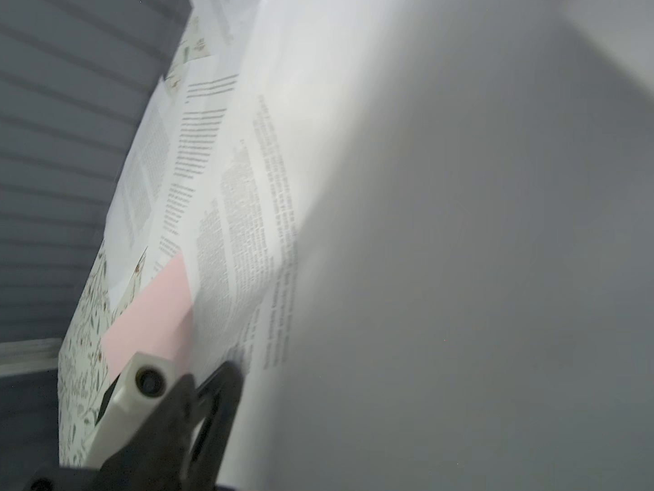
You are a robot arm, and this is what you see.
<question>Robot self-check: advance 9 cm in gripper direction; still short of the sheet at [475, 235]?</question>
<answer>no</answer>
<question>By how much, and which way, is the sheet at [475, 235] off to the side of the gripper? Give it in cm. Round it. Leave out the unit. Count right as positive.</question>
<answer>9</answer>
